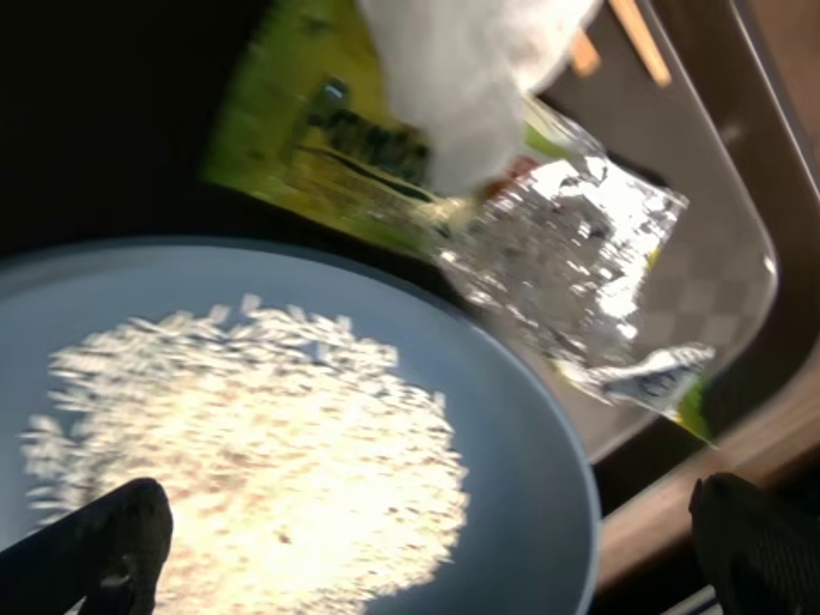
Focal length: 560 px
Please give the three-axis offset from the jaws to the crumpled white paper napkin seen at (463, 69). Right: 0.7 centimeters, up: 6.6 centimeters, forward: 6.0 centimeters
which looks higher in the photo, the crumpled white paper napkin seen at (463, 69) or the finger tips The crumpled white paper napkin seen at (463, 69)
